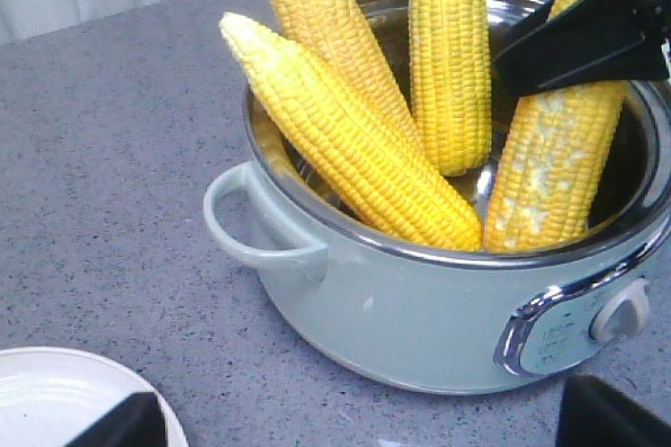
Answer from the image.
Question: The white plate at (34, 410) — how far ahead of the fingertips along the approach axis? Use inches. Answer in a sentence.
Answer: For the fingertips to be even with the white plate at (34, 410), the arm must advance 8.4 in.

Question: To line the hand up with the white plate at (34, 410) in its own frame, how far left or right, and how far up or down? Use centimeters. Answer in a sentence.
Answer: The alignment correction needed for the white plate at (34, 410) in gripper coordinates is 18.2 cm left and 14.1 cm down.

